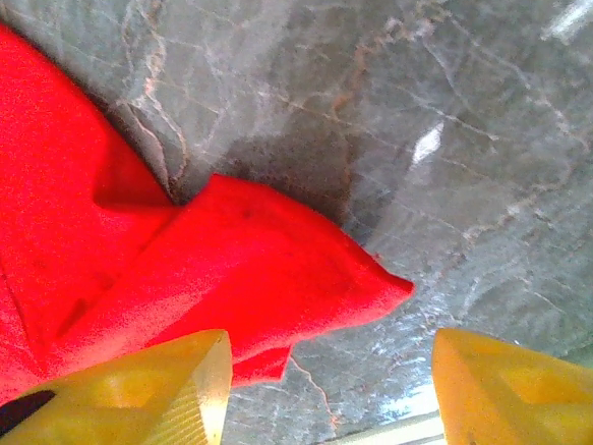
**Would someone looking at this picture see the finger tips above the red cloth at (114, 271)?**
no

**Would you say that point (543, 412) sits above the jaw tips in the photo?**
no

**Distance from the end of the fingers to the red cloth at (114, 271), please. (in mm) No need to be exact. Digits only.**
82

